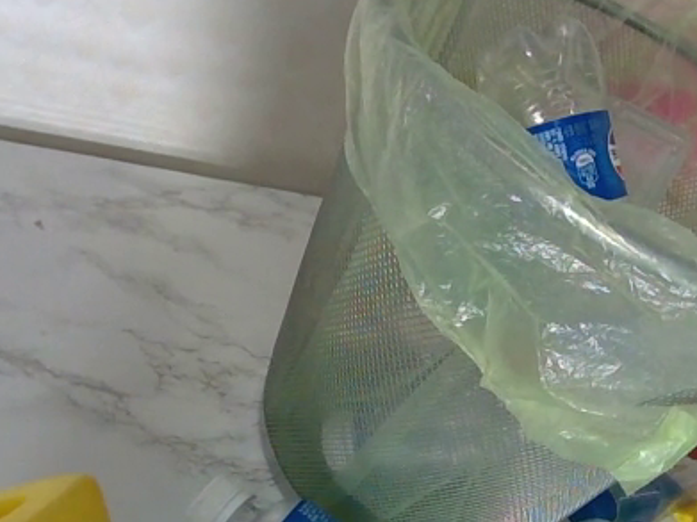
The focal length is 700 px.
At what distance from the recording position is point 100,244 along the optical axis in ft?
1.716

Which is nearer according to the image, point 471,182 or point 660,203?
point 471,182

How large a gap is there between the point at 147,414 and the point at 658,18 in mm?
384

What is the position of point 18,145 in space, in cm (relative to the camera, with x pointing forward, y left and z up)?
(57.1, 26.0, 9.1)

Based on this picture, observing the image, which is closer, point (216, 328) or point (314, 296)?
point (314, 296)

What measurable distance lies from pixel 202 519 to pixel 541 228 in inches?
9.78

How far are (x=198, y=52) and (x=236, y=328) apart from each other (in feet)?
0.739

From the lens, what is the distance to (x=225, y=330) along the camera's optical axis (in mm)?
504

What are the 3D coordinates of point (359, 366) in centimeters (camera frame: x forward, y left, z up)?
(33.0, -0.5, -5.0)

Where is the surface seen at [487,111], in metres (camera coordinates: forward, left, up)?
(0.226, -0.045, 0.048)

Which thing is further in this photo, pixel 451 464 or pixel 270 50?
pixel 270 50

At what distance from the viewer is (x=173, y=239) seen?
55.4cm

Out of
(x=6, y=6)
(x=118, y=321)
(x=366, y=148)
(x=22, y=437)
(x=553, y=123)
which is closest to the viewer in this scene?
(x=366, y=148)

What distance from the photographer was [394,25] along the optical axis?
263 mm

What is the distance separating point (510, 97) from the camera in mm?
343

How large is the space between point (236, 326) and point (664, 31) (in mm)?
338

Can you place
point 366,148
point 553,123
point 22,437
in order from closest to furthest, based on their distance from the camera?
point 366,148 < point 553,123 < point 22,437

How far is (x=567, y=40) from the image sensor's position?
1.077 ft

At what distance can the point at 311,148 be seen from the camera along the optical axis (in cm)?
65.1

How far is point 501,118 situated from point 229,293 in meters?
0.345

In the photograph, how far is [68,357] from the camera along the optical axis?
0.446 m

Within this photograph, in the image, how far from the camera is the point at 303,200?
65.0 centimetres

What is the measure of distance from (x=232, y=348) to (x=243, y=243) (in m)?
0.113
